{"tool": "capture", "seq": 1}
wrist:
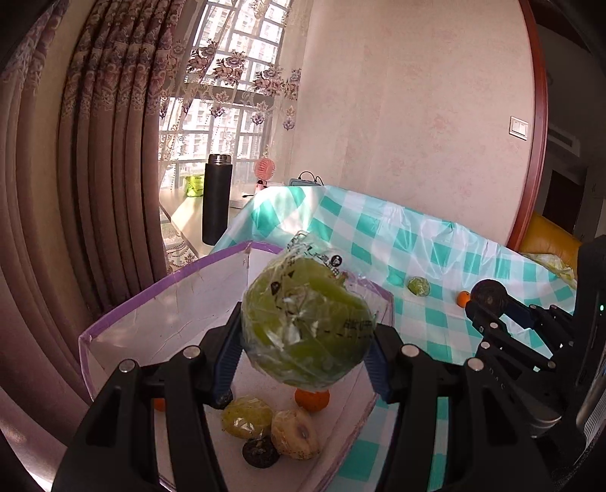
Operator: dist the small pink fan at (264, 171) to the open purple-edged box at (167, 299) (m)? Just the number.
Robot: 0.717
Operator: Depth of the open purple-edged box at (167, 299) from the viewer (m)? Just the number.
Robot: 0.258
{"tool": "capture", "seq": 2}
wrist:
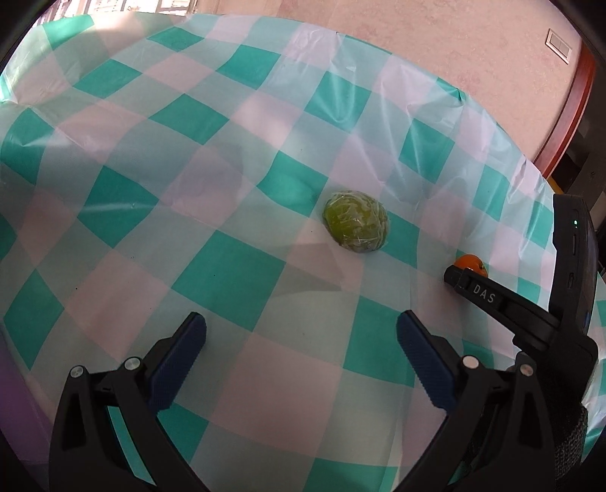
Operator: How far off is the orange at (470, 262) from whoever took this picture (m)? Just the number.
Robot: 0.188
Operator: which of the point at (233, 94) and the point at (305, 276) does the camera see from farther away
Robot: point at (233, 94)
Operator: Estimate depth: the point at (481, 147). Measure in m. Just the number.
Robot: 0.195
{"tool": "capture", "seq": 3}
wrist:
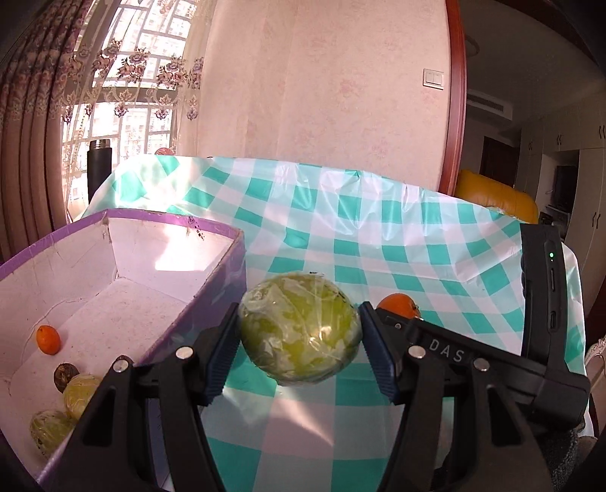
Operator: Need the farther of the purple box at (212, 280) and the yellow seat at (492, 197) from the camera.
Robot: yellow seat
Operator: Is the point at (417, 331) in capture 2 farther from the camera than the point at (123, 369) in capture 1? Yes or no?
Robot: Yes.
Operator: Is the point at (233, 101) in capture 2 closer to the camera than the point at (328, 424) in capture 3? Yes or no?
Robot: No.
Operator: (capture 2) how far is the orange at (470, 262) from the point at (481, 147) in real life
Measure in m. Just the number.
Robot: 0.140
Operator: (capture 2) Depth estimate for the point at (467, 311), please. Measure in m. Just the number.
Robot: 0.188
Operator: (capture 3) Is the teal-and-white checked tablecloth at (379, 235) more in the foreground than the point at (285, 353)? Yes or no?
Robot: No.
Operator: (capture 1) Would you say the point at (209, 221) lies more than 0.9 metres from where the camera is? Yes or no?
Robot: No.
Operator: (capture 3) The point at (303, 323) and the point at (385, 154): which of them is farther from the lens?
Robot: point at (385, 154)
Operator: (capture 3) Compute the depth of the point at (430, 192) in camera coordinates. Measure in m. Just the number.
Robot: 0.528
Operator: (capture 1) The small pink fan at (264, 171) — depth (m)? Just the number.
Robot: 0.874
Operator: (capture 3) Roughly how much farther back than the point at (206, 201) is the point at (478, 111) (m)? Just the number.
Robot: 2.474
